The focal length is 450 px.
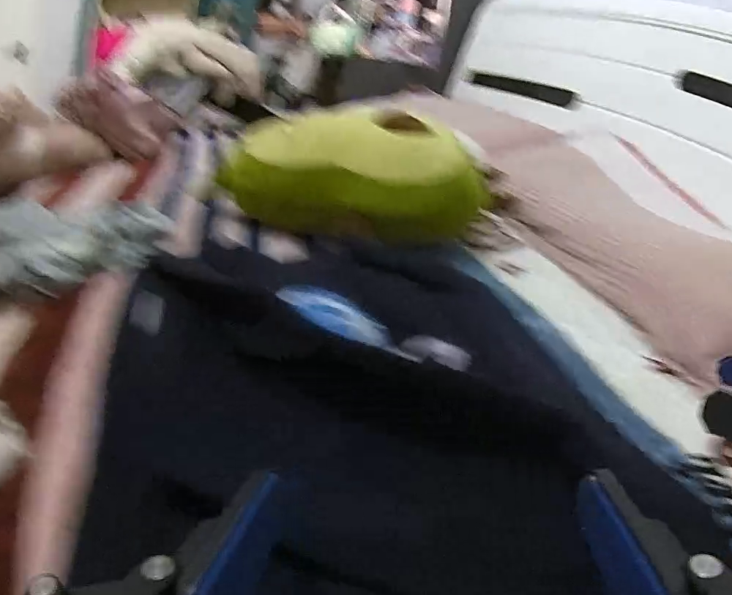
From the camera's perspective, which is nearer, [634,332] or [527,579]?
[527,579]

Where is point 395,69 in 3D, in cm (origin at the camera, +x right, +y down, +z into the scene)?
(8.0, -83.6, 148.8)

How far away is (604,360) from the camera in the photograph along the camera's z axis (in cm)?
41.2

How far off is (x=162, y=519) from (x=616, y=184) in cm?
90.9

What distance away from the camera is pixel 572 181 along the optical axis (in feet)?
2.461

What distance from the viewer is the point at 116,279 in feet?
1.475

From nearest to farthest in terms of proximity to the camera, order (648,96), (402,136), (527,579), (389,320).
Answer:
1. (527,579)
2. (389,320)
3. (402,136)
4. (648,96)

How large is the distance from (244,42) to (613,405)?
2942 mm

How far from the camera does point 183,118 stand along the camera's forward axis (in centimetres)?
167.3

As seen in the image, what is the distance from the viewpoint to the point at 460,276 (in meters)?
0.427

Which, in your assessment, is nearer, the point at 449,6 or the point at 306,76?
the point at 449,6

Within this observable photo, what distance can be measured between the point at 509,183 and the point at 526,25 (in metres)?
0.832

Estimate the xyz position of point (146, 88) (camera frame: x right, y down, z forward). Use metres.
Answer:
(-0.888, -0.844, 1.494)

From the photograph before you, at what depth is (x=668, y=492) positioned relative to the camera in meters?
0.247

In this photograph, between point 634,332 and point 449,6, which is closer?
point 634,332

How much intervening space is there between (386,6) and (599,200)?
1.923 m

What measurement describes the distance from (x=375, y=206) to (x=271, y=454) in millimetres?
370

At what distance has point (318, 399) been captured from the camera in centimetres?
25.5

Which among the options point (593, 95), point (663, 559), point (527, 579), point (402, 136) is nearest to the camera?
point (663, 559)

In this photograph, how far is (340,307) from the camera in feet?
1.165

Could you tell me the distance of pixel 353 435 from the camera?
0.238m

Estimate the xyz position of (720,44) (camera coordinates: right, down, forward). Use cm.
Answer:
(74.2, -61.2, 64.7)

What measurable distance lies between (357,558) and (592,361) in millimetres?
335
